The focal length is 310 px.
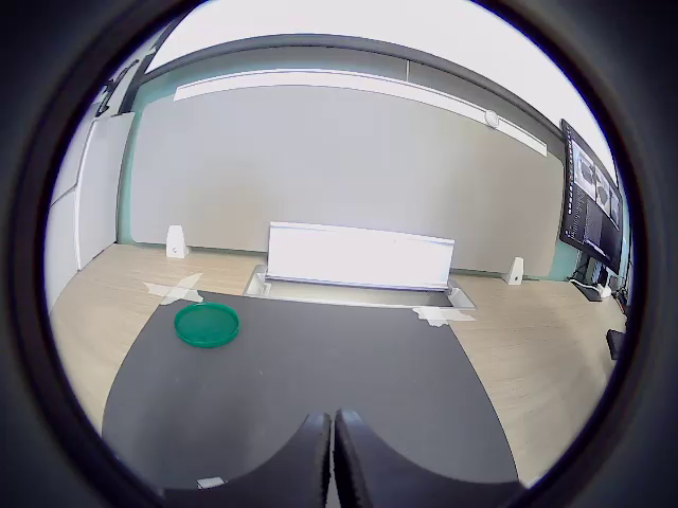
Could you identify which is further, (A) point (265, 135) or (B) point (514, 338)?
(A) point (265, 135)

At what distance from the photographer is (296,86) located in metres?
0.393

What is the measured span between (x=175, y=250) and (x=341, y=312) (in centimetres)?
33.6

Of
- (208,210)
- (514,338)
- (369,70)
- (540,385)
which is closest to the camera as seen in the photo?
(540,385)

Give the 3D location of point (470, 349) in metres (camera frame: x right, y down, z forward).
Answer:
(0.160, 0.109, 0.325)

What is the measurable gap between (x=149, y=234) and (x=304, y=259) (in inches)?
13.01

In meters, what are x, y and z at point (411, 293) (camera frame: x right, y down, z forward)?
(0.119, 0.054, 0.506)

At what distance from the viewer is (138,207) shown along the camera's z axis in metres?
0.445

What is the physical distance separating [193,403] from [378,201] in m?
0.407

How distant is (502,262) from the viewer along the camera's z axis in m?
0.536

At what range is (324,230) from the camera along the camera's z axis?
474mm

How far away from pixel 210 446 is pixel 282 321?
0.207m

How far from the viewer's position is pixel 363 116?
423 mm

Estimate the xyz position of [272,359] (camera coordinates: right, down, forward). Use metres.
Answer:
(-0.069, 0.097, 0.279)

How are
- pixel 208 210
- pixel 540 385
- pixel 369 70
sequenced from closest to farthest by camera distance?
pixel 540 385 < pixel 369 70 < pixel 208 210

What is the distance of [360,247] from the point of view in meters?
0.484

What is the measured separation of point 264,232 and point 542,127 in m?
0.666

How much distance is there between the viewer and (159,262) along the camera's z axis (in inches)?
17.51

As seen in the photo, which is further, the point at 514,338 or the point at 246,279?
the point at 246,279

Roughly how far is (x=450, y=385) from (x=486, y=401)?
0.163 feet

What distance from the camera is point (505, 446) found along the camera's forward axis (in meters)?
0.160

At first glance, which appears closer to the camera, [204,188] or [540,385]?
[540,385]

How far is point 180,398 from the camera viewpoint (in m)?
0.194
